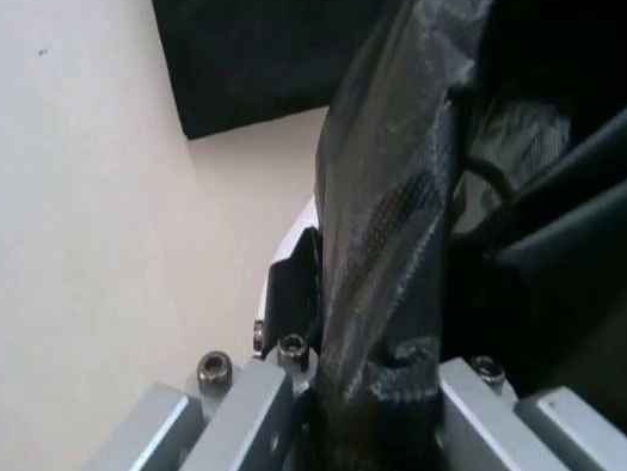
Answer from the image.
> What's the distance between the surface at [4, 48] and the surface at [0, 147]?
~0.070 metres
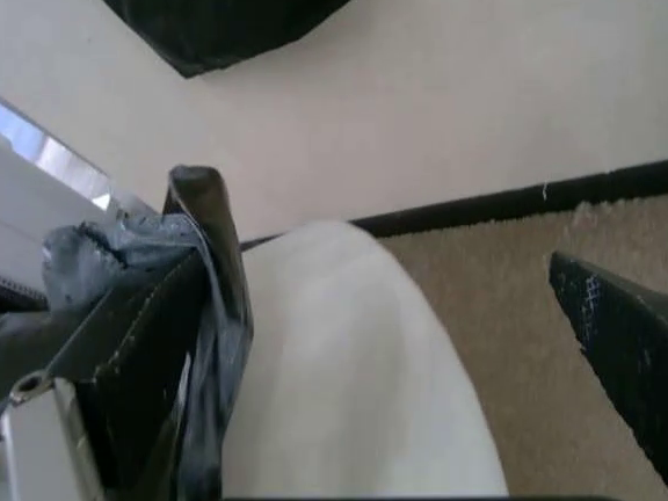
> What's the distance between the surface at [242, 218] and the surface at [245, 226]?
~0.027 metres
